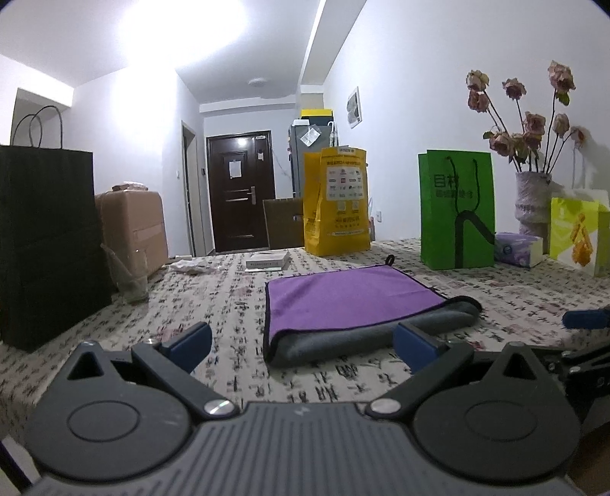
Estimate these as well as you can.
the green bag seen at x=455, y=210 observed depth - 575 mm
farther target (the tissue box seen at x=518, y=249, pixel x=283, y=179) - pixel x=283, y=179
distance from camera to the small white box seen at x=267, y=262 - 723 mm
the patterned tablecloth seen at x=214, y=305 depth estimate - 491 mm
